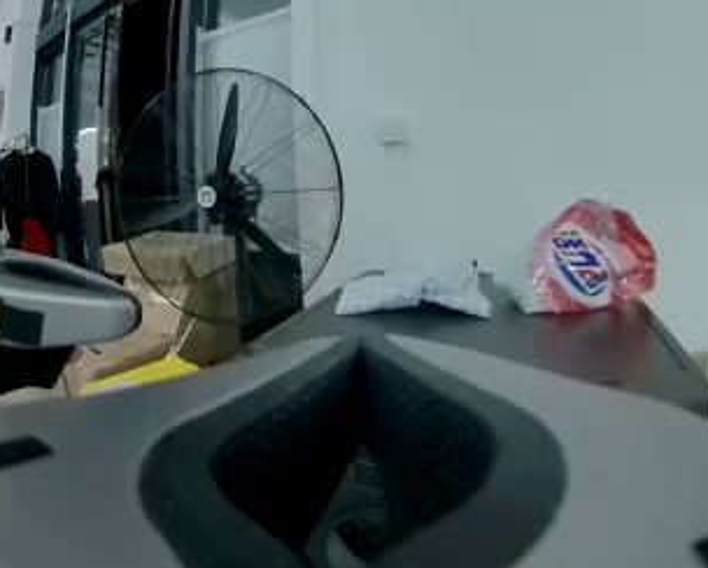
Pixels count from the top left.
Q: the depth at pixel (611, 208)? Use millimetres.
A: around 499 millimetres
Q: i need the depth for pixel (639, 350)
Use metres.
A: around 0.405 metres
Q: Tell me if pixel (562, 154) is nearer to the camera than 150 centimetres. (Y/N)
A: Y
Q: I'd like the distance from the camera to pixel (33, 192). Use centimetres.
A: around 222.6 centimetres
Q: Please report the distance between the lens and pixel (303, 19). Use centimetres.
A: around 102.8 centimetres
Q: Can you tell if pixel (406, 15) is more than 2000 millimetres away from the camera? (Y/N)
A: N
